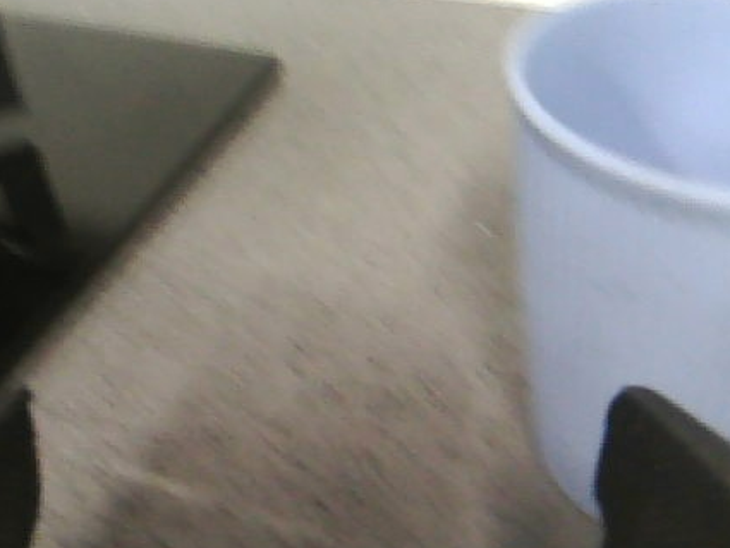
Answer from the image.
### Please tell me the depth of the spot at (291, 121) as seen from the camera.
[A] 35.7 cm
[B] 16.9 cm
[A]

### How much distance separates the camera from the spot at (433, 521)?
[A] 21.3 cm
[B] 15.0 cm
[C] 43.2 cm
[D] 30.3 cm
[A]

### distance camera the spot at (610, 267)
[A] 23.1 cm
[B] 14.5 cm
[B]

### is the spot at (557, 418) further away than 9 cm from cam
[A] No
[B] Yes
[B]

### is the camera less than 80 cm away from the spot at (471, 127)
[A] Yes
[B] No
[A]

